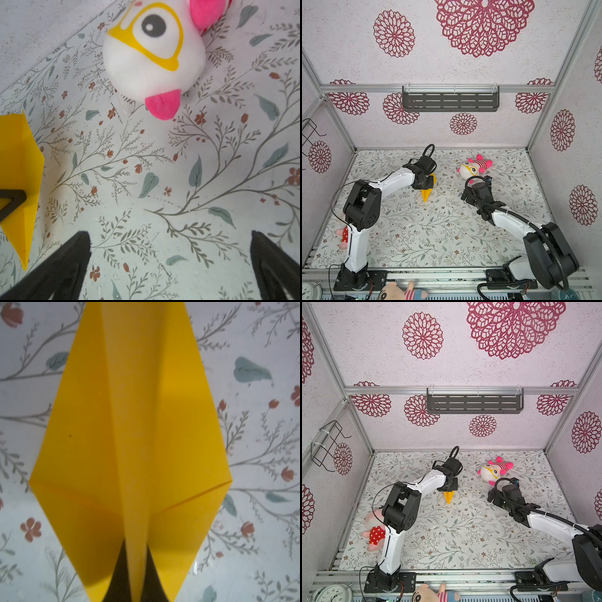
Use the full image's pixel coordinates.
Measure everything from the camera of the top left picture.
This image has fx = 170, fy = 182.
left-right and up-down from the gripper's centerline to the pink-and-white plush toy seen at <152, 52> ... Left by 1.4 centimetres; up by 9.0 centimetres.
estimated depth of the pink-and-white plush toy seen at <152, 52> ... 15.0 centimetres.
